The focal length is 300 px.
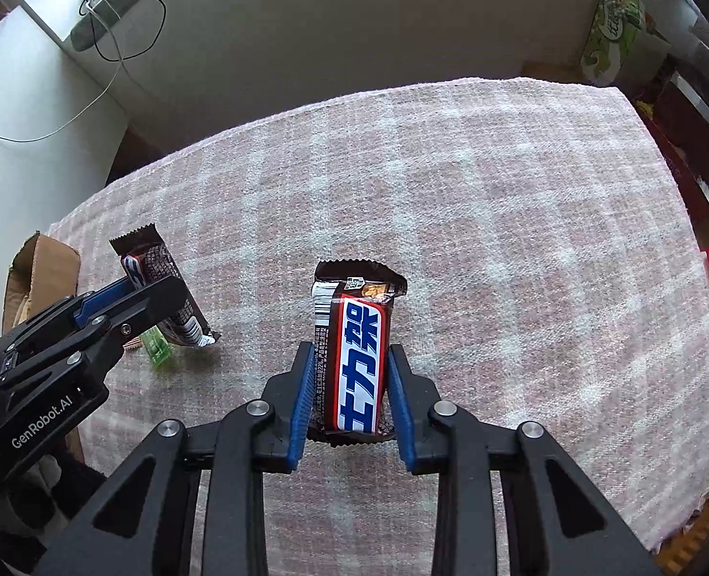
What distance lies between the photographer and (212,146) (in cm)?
20.4

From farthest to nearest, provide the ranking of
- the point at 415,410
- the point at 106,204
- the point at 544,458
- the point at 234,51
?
the point at 234,51
the point at 106,204
the point at 415,410
the point at 544,458

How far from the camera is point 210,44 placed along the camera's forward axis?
14.43 inches

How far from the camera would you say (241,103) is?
53.1 cm

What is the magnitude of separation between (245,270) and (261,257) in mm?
13

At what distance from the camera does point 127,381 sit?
17.2 cm

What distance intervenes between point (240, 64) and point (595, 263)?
63.8cm

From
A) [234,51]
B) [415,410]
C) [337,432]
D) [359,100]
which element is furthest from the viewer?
[234,51]

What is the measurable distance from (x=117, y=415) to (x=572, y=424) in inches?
12.34

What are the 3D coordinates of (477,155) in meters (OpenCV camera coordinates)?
(0.077, -0.082, 0.160)

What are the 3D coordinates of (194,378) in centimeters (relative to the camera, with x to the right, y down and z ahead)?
(-10.1, 5.9, 16.2)

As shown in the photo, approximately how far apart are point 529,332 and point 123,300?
195 mm

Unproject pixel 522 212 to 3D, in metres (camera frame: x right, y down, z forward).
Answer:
(0.098, -0.043, 0.148)

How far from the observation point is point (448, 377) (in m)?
0.14

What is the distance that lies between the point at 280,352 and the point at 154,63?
0.64 metres

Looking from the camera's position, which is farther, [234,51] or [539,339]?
[234,51]

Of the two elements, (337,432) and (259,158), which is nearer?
(337,432)

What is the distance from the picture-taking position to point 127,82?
0.38m

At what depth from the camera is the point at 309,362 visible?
104 millimetres

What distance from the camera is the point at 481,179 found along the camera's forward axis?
156 mm

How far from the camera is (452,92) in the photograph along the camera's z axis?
0.17 m

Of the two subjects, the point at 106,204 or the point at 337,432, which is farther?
the point at 106,204

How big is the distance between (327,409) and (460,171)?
0.15 meters
